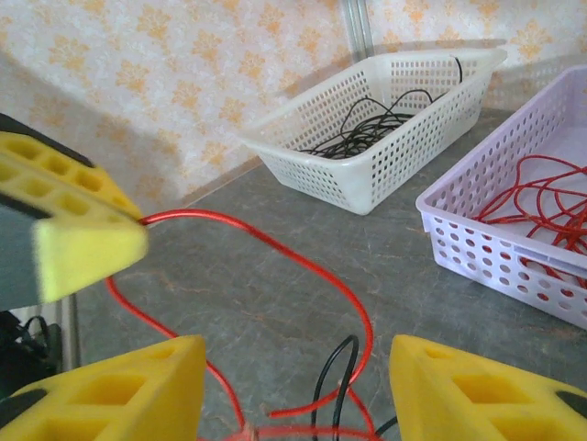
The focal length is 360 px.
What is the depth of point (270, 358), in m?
0.339
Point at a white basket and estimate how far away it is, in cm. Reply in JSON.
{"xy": [386, 174], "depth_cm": 43.9}
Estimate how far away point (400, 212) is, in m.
0.452
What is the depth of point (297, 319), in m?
0.367
